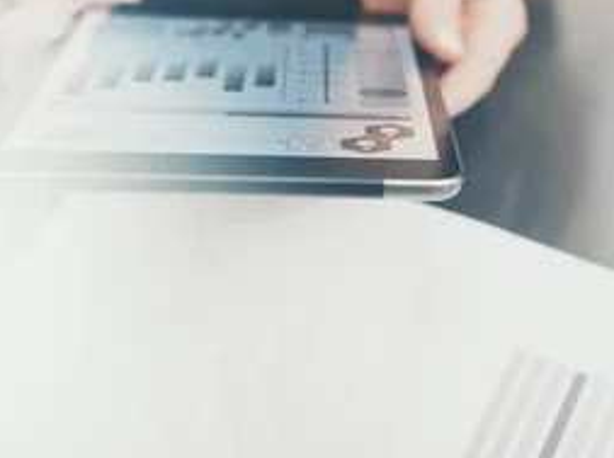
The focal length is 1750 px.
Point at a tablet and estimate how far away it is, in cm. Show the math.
Pixel: (236, 107)
Opposite edges: (32, 102), (445, 112)
Size in pixels = √((445 − 32)² + (112 − 102)²) = 413 px
Real size ≈ 22.5 cm
Depth = focal length × real size / size in pixels = 1750 × 22.5 / 413 = 95.3 cm
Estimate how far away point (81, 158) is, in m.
0.908
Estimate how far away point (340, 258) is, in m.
0.928
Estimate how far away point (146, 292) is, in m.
0.914
